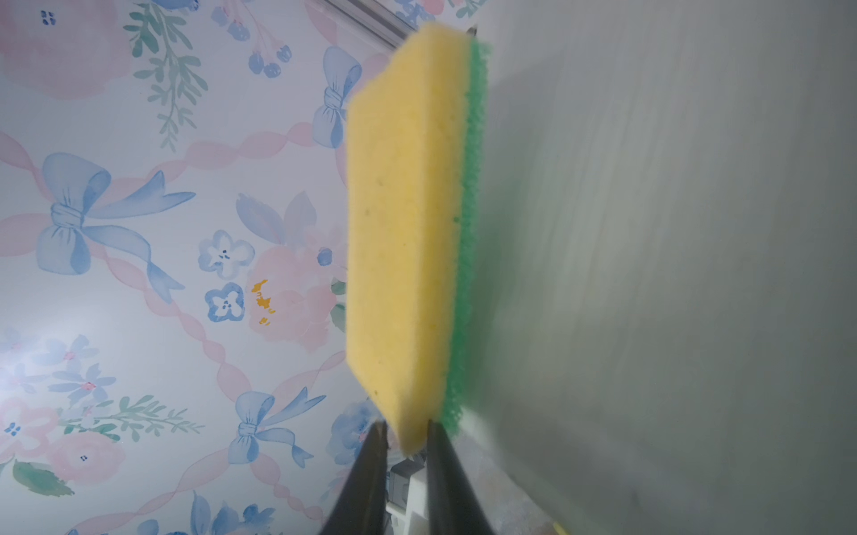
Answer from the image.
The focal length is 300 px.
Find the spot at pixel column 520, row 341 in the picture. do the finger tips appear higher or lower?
lower
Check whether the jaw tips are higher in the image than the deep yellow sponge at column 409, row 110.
no
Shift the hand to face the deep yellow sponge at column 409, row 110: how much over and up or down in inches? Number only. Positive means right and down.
[0.1, -3.4]
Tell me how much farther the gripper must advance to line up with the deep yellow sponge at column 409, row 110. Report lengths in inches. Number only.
1.4
